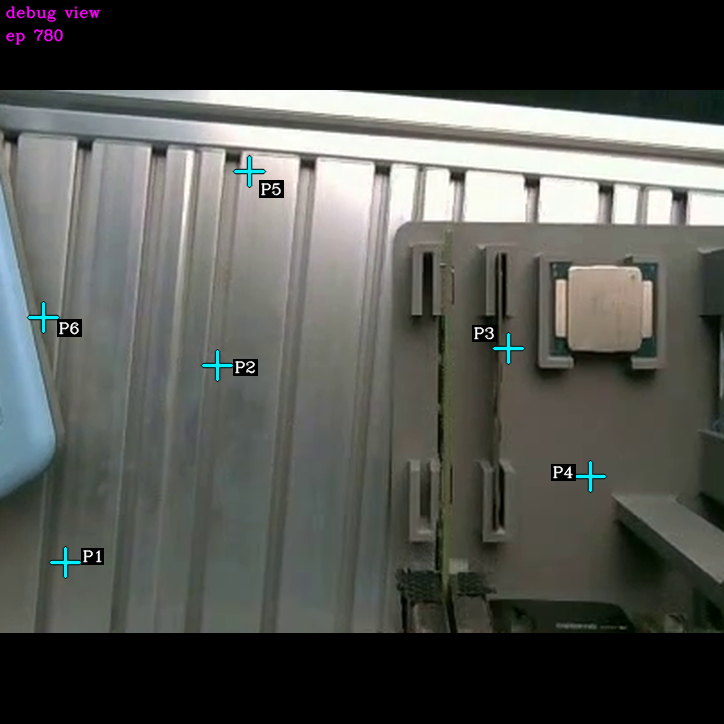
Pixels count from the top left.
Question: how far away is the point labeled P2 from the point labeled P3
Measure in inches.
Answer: 6.0 inches

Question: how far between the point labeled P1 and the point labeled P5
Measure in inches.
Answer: 9.0 inches

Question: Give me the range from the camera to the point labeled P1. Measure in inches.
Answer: 15.2 inches

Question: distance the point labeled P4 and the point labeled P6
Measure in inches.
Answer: 11.8 inches

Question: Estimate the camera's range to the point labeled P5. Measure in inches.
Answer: 14.7 inches

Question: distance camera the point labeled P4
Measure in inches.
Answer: 14.3 inches

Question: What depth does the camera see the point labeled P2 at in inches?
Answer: 14.8 inches

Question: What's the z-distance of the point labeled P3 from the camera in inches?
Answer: 14.3 inches

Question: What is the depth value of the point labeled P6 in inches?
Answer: 15.0 inches

